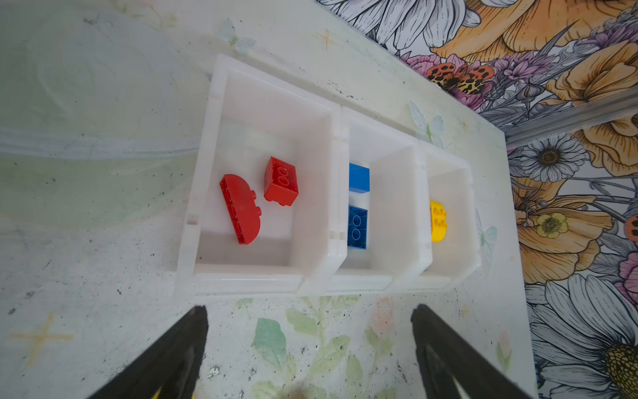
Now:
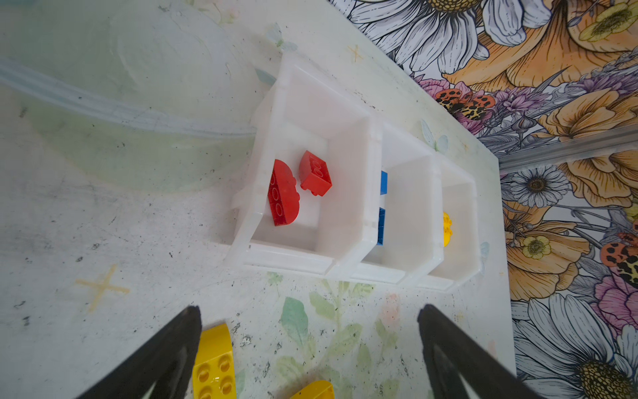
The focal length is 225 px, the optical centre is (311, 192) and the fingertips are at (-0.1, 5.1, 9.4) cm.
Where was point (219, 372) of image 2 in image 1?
out of view
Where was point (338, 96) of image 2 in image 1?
[291, 95]
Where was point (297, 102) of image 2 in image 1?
[249, 106]
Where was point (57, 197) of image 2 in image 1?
out of view
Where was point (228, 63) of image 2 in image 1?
[172, 71]
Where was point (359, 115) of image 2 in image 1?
[321, 112]
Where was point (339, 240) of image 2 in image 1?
[308, 255]
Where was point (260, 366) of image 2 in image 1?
[233, 396]
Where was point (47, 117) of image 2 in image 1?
out of view
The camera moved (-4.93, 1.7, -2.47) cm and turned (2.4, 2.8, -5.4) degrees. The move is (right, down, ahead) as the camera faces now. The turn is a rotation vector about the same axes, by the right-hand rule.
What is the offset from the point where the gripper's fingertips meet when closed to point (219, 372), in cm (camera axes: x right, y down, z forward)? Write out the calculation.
Same point in image 1: out of view, so can't triangulate
Depth ~ 18.6 cm
Right of the camera ~ -7.6 cm
Down from the camera ~ 14.0 cm
From the fingertips = (right, down, depth) - fingertips = (-7.6, 14.0, 18.6) - (-0.1, 5.1, 9.4) = (-7.5, 8.9, 9.2) cm
Between the fingers? no
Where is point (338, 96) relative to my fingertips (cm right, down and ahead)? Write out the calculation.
Same point in image 1: (291, 95)
Lens distortion: small
With the camera's turn undone = (291, 95) rotated by (-2.4, -2.8, 5.4) degrees = (289, 104)
Parallax in x = 289 - 338 = -49 px
Pixels from centre = 289 - 311 = -22 px
Depth = (focal length * move right - pixels from centre * move ahead) / parallax = (225 * (-4.93) - (-22) * (-2.47)) / (-49) = (-1109.25 - 54.34) / (-49) = -1163.59 / (-49) = 23.7 cm
Right of the camera ~ 2.9 cm
Down from the camera ~ -9.4 cm
From the fingertips = (right, down, depth) - fingertips = (2.9, -9.4, 23.7) - (-0.1, 5.1, 9.4) = (3.0, -14.5, 14.3) cm
Between the fingers? no
